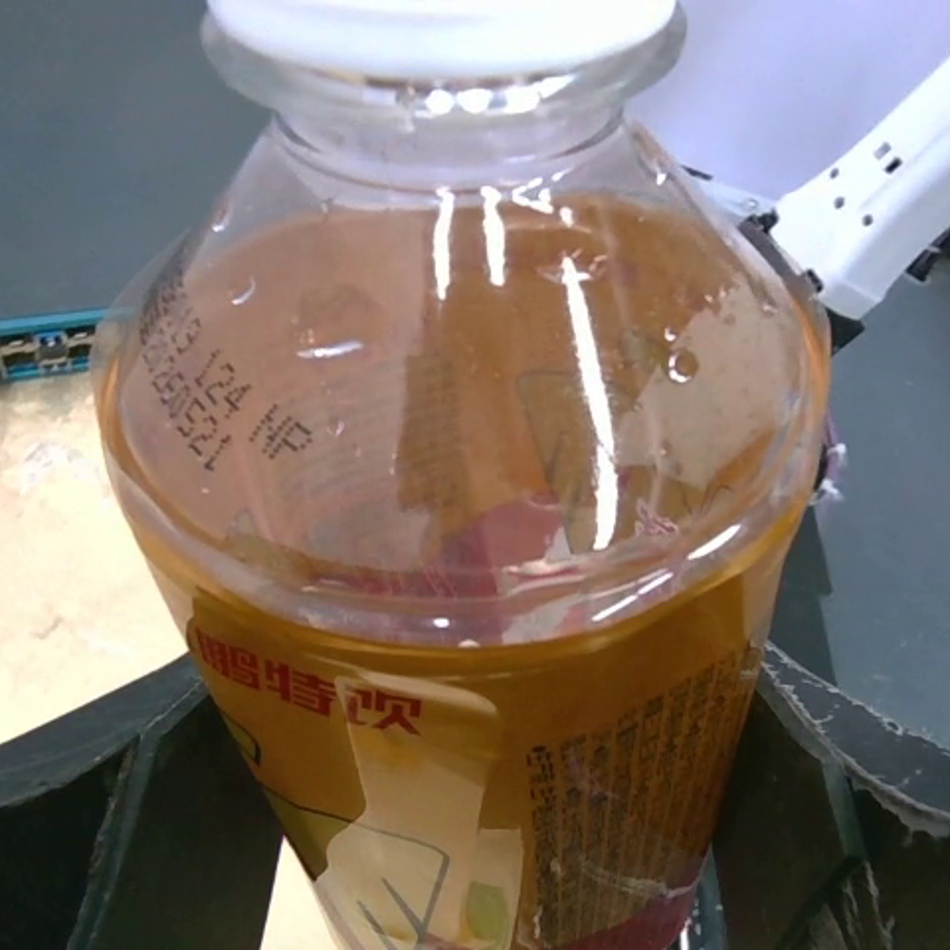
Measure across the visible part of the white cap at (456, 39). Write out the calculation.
Actual size ≈ 2.7 cm
Edge pixels: (234, 39), (644, 39)
Size in the image = 644 − 234 = 410 px
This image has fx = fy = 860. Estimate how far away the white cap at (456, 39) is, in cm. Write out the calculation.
Distance from the camera = focal length × actual size ÷ size in the image = 860 × 2.7 ÷ 410 = 5.7 cm
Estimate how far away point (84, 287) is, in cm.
42.6
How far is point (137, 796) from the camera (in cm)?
8.1
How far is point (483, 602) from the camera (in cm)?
6.2
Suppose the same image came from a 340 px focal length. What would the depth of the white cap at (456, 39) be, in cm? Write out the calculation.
Distance from the camera = focal length × actual size ÷ size in the image = 340 × 2.7 ÷ 410 = 2.2 cm
